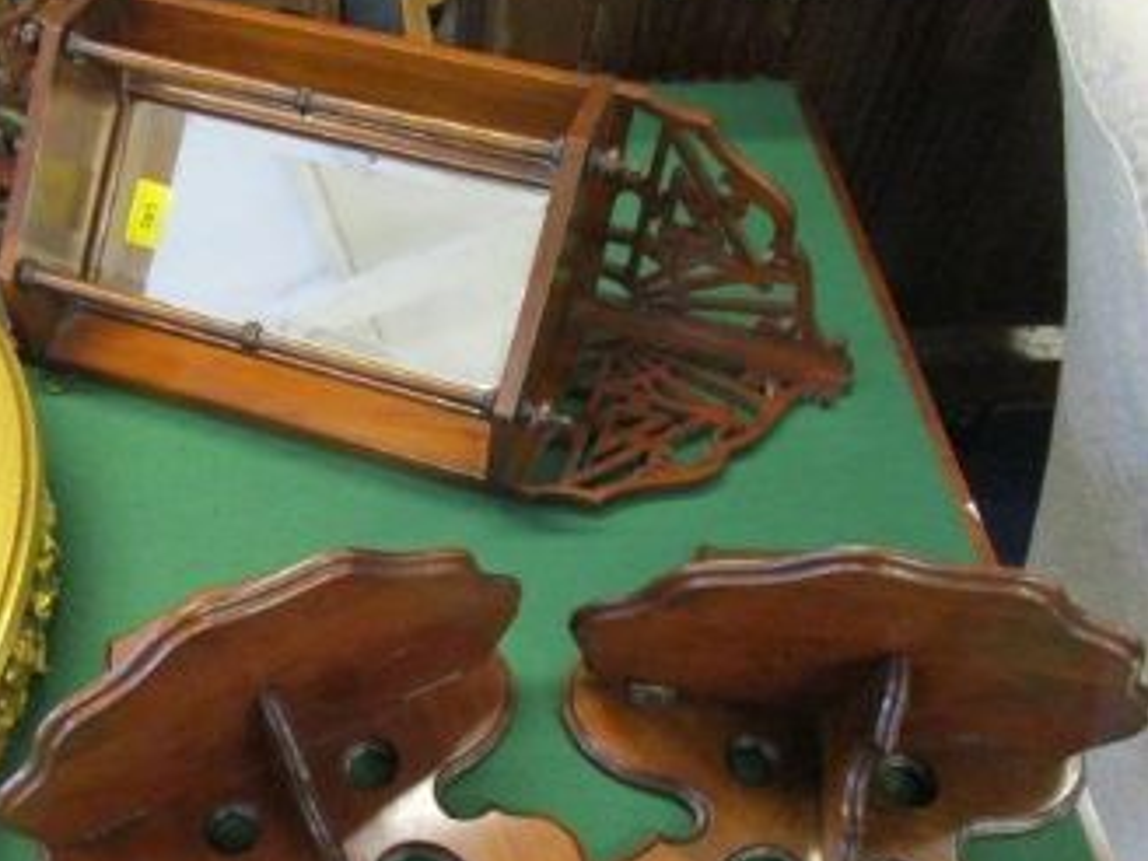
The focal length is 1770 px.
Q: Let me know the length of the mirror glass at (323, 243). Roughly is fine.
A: ~0.28m
